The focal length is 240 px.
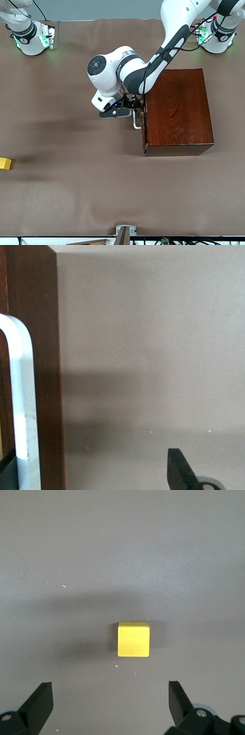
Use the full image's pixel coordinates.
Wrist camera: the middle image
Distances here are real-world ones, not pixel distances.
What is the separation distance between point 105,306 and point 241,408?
0.589ft

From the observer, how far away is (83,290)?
273 mm

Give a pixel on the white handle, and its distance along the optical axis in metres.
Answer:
[24,406], 0.127 metres

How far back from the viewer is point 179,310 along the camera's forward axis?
25.3cm

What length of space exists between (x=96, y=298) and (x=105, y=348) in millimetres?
57

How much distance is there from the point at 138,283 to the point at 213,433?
7.03 inches

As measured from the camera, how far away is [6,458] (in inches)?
5.11

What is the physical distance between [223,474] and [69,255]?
0.967ft

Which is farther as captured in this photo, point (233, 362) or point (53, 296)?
point (53, 296)

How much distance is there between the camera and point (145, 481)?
0.901 ft

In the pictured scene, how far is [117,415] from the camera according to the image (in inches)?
10.86

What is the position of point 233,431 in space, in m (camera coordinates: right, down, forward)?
(0.114, 0.066, 0.250)

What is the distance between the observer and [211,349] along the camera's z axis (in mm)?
249

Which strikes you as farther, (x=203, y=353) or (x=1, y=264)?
(x=203, y=353)

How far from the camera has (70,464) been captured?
0.964 ft

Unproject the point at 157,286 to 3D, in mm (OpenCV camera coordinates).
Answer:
(37, -86, 255)

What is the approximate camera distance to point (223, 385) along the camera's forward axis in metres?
0.25

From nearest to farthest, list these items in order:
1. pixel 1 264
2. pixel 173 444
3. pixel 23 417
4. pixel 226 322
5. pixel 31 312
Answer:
pixel 23 417
pixel 1 264
pixel 31 312
pixel 226 322
pixel 173 444
